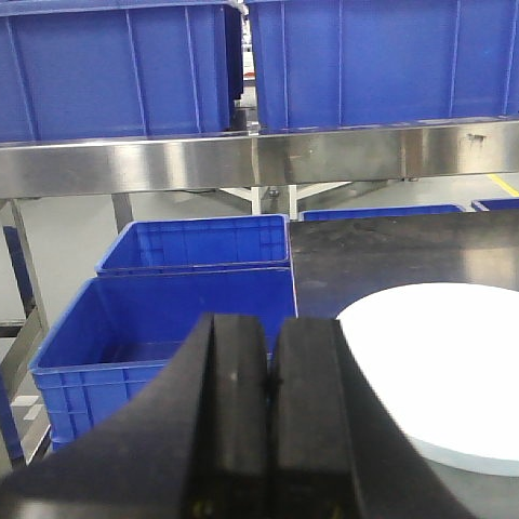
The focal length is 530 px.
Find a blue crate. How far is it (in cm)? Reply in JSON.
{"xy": [127, 323], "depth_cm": 116.4}
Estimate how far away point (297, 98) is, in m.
0.648
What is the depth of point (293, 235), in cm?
59.2
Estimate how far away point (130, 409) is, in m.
0.079
